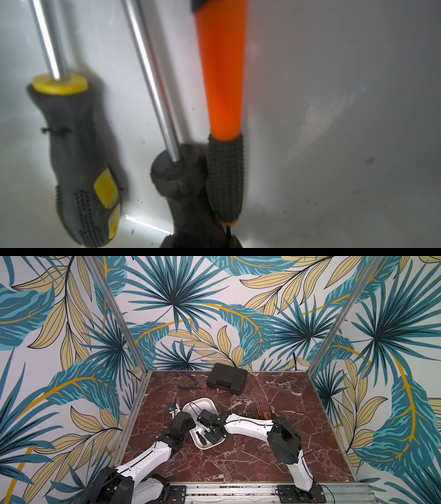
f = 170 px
- Which gripper-frame move puts the fingers right at the yellow-trimmed screwdriver at (78, 165)? Measure in cm.
- Approximately 5.3 cm to the left, 4.8 cm up and 0.0 cm back.
